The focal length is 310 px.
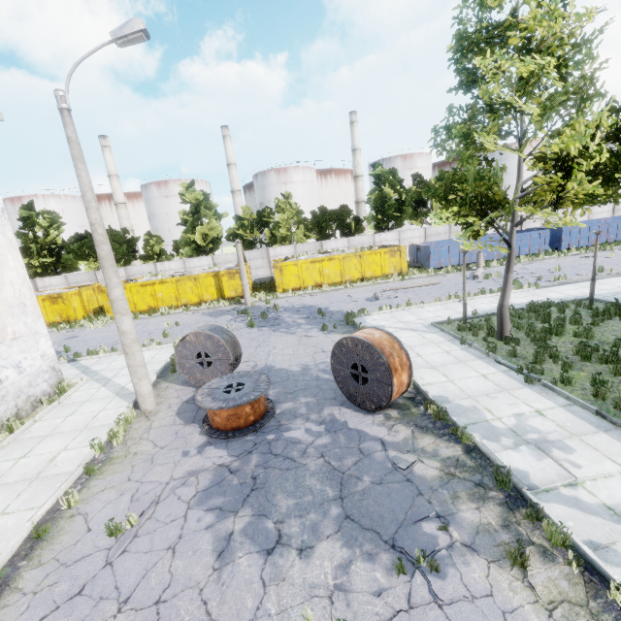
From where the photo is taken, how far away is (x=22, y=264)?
11328mm

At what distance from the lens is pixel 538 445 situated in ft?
20.7

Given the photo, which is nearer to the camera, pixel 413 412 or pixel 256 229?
pixel 413 412

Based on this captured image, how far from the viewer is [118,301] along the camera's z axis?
897 cm

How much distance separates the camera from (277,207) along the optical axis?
3397cm

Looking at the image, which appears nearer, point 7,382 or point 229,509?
point 229,509

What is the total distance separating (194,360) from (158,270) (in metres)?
25.1

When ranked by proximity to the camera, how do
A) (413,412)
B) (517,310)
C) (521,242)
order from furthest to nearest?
(521,242) > (517,310) > (413,412)

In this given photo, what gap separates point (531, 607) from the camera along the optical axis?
12.6ft

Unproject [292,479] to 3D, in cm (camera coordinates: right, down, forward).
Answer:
(-37, 344, 632)

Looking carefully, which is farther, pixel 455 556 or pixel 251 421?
pixel 251 421

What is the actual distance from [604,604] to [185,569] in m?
5.61

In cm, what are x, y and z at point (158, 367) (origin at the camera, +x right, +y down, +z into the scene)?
(-656, 245, 1341)

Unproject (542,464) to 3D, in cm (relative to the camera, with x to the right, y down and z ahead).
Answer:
(438, 290, 585)

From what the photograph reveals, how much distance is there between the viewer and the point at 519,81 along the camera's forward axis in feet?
29.1

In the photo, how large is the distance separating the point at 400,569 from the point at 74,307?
29.3 meters

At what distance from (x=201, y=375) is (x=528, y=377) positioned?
1021 centimetres

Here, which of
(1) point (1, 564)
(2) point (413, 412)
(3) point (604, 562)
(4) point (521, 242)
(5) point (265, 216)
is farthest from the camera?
(5) point (265, 216)

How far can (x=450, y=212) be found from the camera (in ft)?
35.4

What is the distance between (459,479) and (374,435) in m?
2.01

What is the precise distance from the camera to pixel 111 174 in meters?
55.2

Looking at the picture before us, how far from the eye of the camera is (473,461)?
20.3 ft

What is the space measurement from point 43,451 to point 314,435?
291 inches
